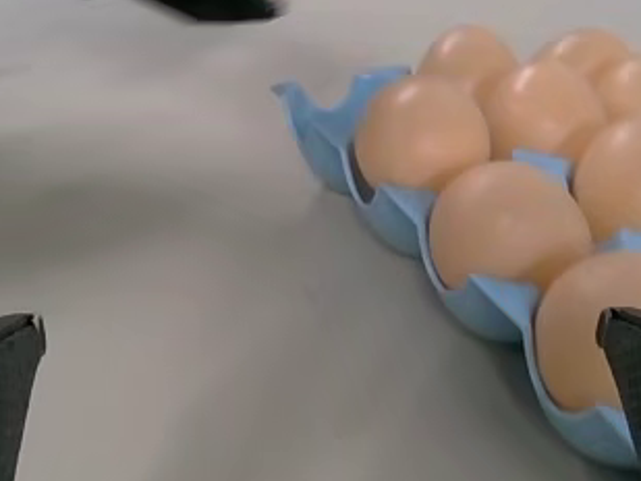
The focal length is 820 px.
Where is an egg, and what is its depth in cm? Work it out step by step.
Pixel: (507, 222)
Endpoints: (430, 224), (586, 224)
Apparent size = 586 - 430 = 156 px
Real size ≈ 4.0 cm
Depth = focal length · real size / apparent size = 820 · 4.0 / 156 = 21.0 cm
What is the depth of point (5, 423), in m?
0.090
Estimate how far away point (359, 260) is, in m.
0.273
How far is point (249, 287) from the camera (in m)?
0.258
